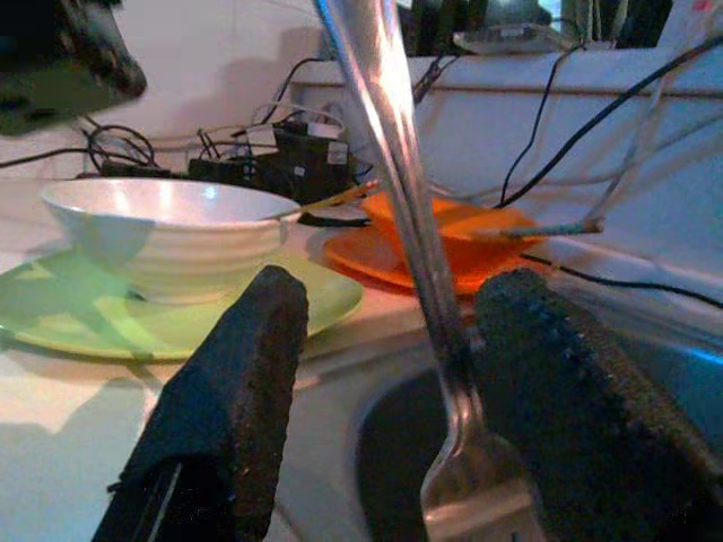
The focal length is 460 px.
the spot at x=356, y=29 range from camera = 8.0 centimeters
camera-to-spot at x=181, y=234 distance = 24.5 centimeters
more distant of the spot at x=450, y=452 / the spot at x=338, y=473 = The spot at x=338, y=473
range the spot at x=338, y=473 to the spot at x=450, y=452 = 8.7 centimeters
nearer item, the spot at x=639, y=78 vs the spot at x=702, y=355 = The spot at x=702, y=355
